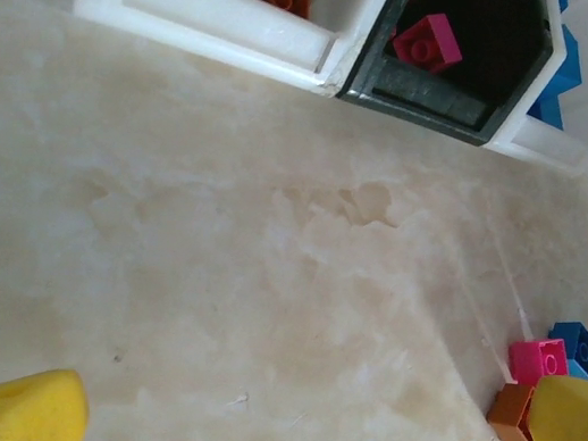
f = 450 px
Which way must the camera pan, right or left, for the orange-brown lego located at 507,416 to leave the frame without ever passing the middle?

left

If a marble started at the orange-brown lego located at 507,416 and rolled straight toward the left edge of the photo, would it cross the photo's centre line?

yes

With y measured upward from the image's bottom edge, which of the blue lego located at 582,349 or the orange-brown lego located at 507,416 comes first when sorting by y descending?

the blue lego

